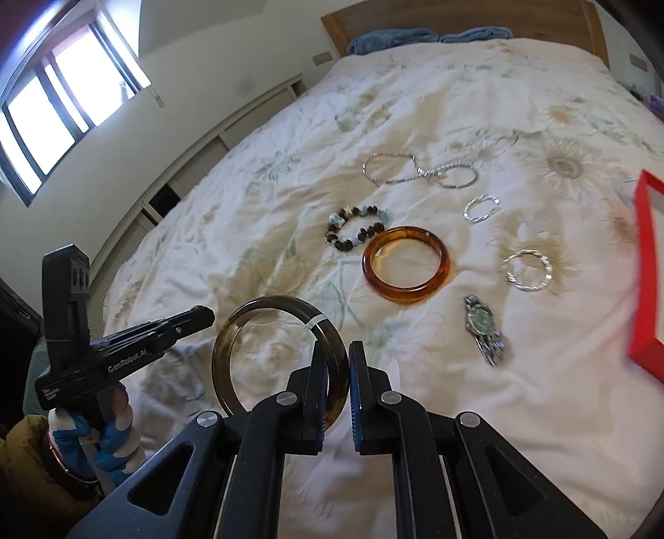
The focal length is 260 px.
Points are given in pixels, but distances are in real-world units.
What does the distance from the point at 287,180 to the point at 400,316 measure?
0.986ft

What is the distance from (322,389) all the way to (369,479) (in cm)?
9.0

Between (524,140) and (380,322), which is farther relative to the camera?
(524,140)

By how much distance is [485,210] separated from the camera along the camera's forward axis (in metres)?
0.215

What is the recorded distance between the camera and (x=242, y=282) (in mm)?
274

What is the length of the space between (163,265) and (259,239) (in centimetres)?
29.9

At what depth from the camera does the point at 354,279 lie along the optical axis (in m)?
0.236

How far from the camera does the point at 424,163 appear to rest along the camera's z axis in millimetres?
292

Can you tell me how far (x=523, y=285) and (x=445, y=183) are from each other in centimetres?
15.3

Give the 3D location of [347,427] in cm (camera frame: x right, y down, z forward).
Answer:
(0.6, 9.5, 14.8)

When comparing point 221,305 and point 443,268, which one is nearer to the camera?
point 443,268

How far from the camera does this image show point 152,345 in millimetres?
134

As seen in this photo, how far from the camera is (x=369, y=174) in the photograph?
31.2 cm

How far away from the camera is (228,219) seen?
0.379m

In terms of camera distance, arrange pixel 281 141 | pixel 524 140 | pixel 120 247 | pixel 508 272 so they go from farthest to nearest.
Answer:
pixel 120 247 → pixel 281 141 → pixel 524 140 → pixel 508 272

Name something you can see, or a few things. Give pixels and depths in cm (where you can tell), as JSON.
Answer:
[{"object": "wristwatch", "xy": [483, 329], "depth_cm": 16.2}, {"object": "amber bangle", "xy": [406, 265]}, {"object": "bedspread", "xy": [456, 83], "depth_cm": 43.4}, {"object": "beaded bracelet", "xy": [359, 228]}, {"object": "chain", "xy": [419, 171]}, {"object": "red box", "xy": [647, 269]}]

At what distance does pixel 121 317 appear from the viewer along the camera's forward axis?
1.304 ft

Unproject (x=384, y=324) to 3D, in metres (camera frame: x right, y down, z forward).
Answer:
(0.036, 0.033, 0.198)
